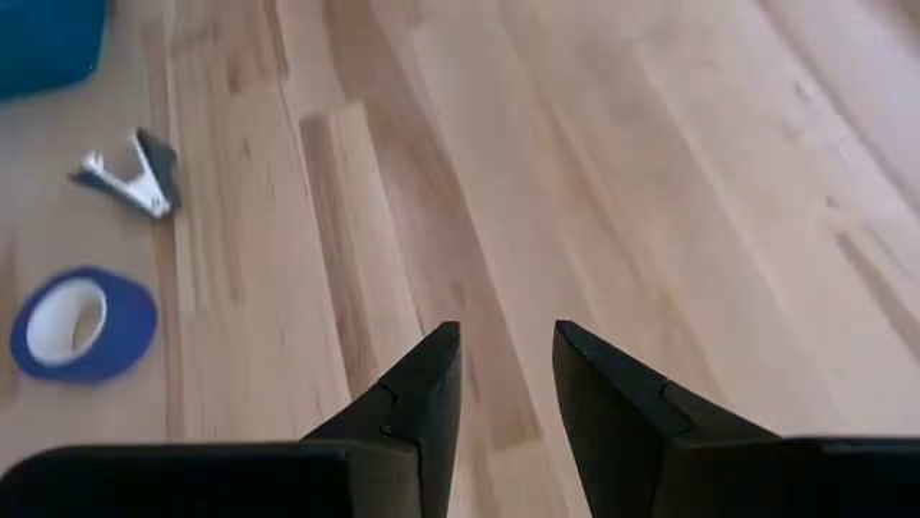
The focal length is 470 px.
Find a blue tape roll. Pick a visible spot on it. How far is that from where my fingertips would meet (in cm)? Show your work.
Where the fingertips would meet: pixel (513, 338), depth ~ 10.9 cm
Blue tape roll: pixel (84, 287), depth ~ 25.3 cm
Ahead = object depth - fingertip depth = 25.3 - 10.9 = 14.4 cm
Right of the fingertips ~ -22.2 cm
Down from the fingertips ~ -0.3 cm
Distance = sqrt(ahead**2 + right**2 + down**2) = sqrt(14.4**2 + (-22.2)**2 + (-0.3)**2) = 26.5 cm
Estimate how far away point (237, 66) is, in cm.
33.2
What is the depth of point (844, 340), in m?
0.224
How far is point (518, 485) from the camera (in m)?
0.217
